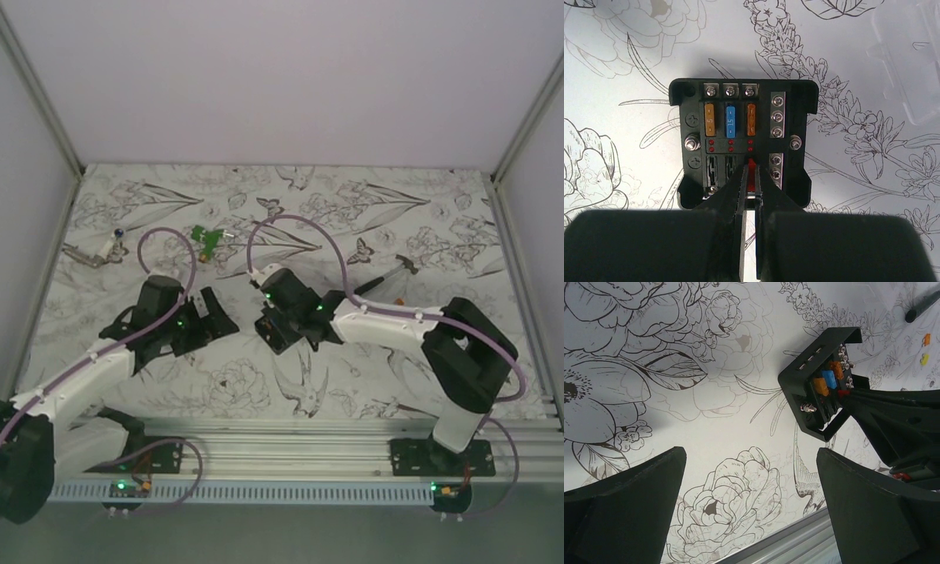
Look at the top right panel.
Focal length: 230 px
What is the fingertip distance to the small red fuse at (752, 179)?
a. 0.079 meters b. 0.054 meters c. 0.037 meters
c.
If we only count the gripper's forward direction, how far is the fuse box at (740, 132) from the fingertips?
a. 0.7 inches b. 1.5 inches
a.
